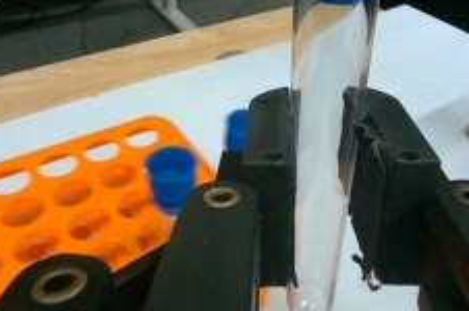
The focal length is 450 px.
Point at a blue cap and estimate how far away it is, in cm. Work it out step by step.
Position in the image: (173, 158)
Endpoints: (171, 148), (171, 212)
Size in the image = 212 - 148 = 64 px
True size ≈ 2.1 cm
Depth = focal length · true size / size in the image = 450 · 2.1 / 64 = 14.8 cm
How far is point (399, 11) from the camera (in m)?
0.559
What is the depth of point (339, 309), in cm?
23.3
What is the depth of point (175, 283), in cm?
5.4
